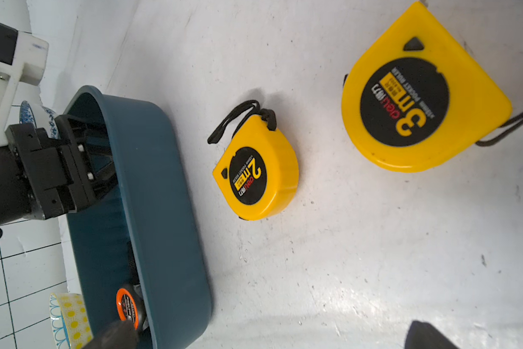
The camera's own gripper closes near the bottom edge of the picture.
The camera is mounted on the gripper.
Teleop check: in the wrist view, should I jog up or down to line up with the yellow tape measure at pixel (421, 103), and how far? Reply in plain English.
Answer: Estimate: 6.0 cm up.
How should I move, left or right, to get my gripper in line with the dark teal storage box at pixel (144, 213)? Reply in plain English.
Answer: Easy: left.
Along the gripper's forward direction, how far do the fingertips have left to the dark teal storage box? Reply in plain English.
Answer: Approximately 12.8 cm.
left or right of the jaws: the yellow tape measure at pixel (421, 103)
Reply in plain English.
Answer: That's right.
How far should I advance the hand so its fingertips are level with the yellow tape measure at pixel (421, 103)? Reply in plain English.
Answer: 5.5 cm forward.
